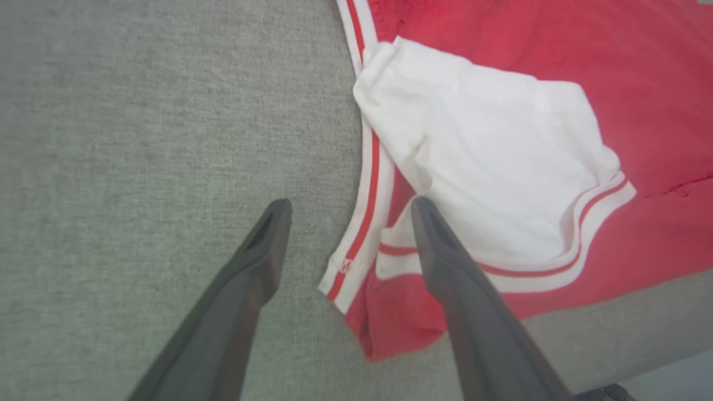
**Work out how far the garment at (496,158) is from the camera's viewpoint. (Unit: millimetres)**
147

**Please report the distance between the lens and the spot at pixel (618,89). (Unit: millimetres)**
187

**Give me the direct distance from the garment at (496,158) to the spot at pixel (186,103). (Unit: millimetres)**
139

